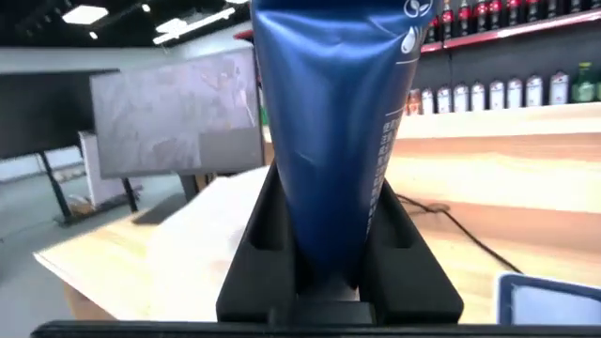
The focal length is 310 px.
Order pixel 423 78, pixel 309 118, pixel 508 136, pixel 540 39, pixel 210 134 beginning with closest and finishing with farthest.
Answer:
pixel 309 118, pixel 508 136, pixel 210 134, pixel 540 39, pixel 423 78

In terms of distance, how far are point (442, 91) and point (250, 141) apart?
54.65 inches

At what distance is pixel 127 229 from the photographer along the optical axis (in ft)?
2.496

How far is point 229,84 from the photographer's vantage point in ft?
2.266

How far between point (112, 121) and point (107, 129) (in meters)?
0.027

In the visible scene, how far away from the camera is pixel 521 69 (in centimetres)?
155.2

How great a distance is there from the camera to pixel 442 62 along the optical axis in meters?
1.747

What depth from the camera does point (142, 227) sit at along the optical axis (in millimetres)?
754

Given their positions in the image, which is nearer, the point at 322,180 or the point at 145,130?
the point at 322,180

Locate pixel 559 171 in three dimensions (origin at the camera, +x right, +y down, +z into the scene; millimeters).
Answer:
(419, 2, 498)

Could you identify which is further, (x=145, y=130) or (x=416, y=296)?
(x=145, y=130)

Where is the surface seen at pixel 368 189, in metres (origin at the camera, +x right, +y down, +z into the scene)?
(0.015, 0.004, 0.067)

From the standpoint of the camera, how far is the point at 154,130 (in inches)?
30.26

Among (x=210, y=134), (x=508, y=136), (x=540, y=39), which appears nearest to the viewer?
(x=508, y=136)

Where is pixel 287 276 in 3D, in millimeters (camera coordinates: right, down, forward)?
(-3, 24, 71)

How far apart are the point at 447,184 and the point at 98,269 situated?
2.301 feet

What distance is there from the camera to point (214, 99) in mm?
707

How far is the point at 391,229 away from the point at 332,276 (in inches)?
0.82

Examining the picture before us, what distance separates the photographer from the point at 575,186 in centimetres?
49.3

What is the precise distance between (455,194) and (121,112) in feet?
2.616

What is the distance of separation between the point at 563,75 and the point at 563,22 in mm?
248

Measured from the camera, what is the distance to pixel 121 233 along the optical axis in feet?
2.459

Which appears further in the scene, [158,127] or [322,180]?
[158,127]
